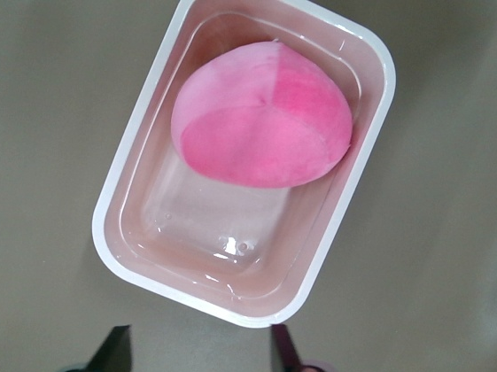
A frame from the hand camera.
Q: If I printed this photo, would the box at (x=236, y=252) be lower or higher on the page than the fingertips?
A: In the photo, the box at (x=236, y=252) appears higher than the fingertips.
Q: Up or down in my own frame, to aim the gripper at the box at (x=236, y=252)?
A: It's down.
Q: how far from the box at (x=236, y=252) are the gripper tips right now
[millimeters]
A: My estimate: 305 mm.
